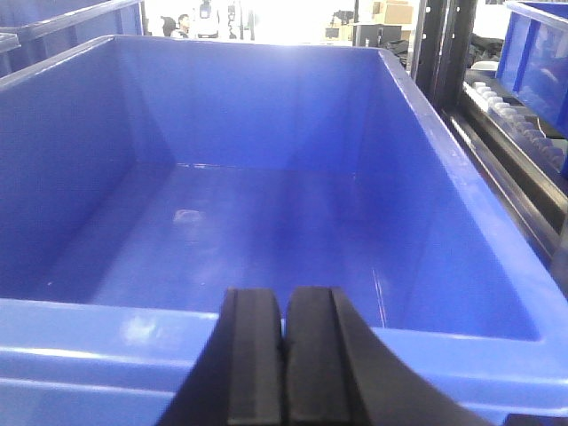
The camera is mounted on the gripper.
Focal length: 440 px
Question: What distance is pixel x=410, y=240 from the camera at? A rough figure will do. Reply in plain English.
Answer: Depth: 32 cm.

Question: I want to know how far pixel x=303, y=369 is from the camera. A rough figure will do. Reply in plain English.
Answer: 8 cm from the camera.

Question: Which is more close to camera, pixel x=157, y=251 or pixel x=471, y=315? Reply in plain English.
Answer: That would be pixel x=471, y=315.

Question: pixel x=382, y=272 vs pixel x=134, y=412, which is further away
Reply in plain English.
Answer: Pixel x=382, y=272.

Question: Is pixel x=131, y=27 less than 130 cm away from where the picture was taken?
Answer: Yes.

